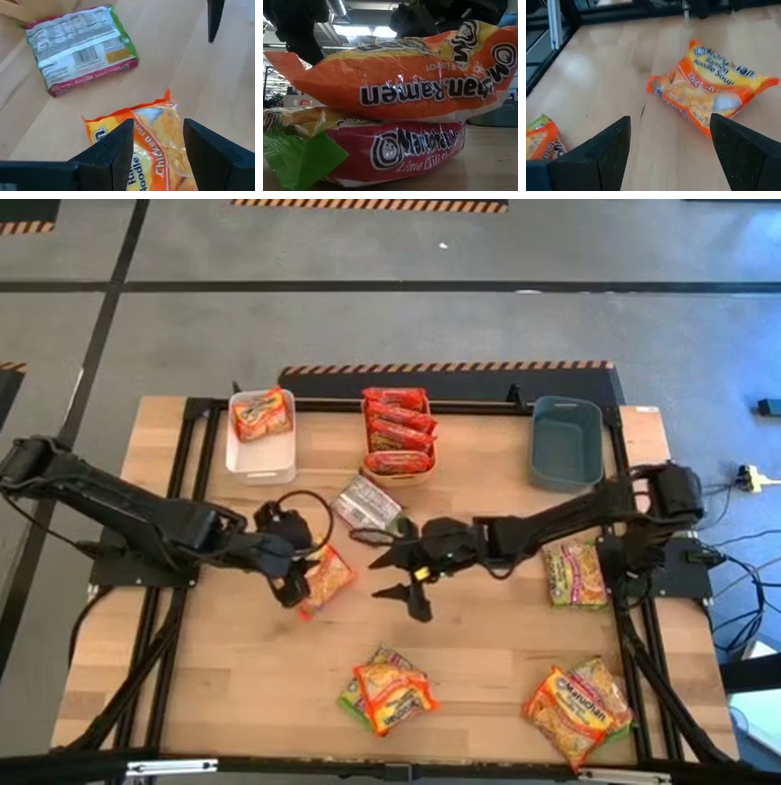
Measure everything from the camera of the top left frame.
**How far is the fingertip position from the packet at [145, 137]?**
Approx. 9.9cm

